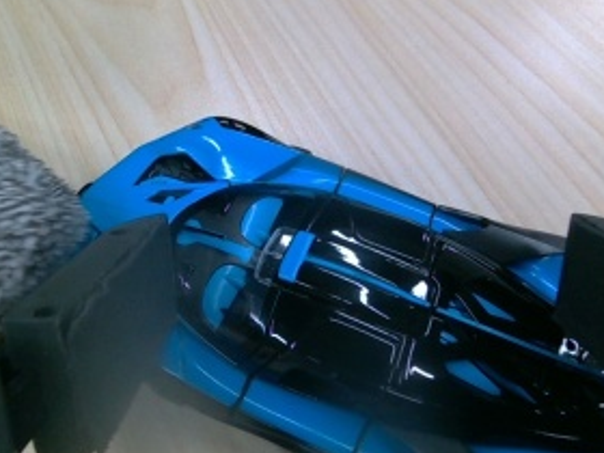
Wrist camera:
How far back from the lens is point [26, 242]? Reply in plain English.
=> That's 0.09 m.
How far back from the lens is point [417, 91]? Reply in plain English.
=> That's 0.16 m.
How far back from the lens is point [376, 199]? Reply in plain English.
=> That's 0.11 m.
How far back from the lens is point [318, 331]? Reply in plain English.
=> That's 0.09 m.
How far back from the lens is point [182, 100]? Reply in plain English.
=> That's 0.16 m.
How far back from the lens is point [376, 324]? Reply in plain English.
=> That's 0.09 m.
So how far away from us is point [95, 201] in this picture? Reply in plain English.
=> Close to 0.12 m.
